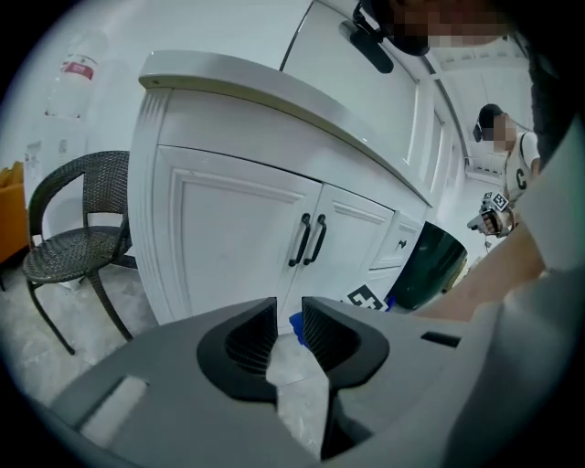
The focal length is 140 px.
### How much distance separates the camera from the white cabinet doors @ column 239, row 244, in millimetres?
246 millimetres

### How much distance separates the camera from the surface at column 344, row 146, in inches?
9.6 inches

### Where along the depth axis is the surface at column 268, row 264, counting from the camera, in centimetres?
28.6 centimetres

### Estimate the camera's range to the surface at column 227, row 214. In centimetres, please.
21.7 centimetres

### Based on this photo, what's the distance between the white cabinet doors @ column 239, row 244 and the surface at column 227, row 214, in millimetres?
62 millimetres

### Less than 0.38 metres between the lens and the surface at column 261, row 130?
yes

